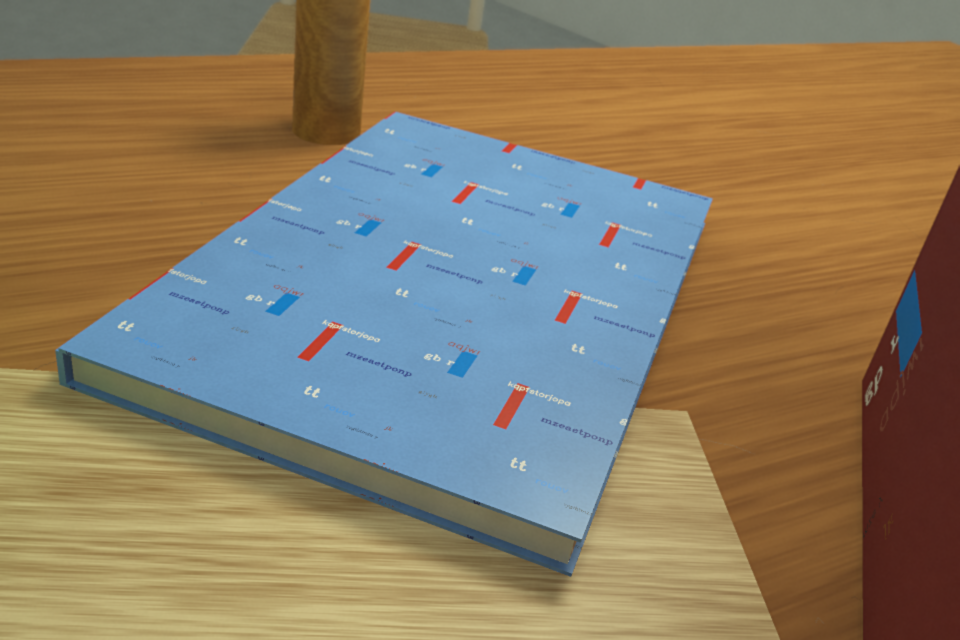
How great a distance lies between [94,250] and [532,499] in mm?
156

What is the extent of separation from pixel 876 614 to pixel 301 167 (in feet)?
0.779

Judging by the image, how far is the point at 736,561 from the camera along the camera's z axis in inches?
8.02

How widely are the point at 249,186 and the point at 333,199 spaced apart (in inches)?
1.63

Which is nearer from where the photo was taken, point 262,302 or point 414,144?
point 262,302

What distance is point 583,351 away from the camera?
24.4 cm

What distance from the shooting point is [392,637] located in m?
0.175

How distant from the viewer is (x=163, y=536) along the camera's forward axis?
0.615 ft

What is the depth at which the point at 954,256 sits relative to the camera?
21.0 cm

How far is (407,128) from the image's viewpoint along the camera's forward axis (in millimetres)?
353

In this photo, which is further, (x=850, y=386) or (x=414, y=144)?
(x=414, y=144)

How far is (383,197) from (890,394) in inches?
6.32

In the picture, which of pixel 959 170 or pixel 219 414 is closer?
pixel 219 414

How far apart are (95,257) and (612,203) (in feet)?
0.544

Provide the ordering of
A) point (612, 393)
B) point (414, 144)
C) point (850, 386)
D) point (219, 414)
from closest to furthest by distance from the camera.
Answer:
1. point (219, 414)
2. point (612, 393)
3. point (850, 386)
4. point (414, 144)

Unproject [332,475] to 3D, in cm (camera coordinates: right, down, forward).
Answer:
(-3.2, 3.4, 20.7)

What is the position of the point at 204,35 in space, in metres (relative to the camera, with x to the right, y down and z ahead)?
(-0.896, -0.925, 3.054)

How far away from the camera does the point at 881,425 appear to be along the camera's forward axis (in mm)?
229

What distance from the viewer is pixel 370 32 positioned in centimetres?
181.1

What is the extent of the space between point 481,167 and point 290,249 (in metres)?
0.092

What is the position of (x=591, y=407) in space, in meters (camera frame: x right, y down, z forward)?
(0.027, 0.021, 0.224)

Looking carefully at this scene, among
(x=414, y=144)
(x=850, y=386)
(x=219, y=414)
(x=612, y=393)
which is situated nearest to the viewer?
(x=219, y=414)

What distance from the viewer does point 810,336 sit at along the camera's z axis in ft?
0.947
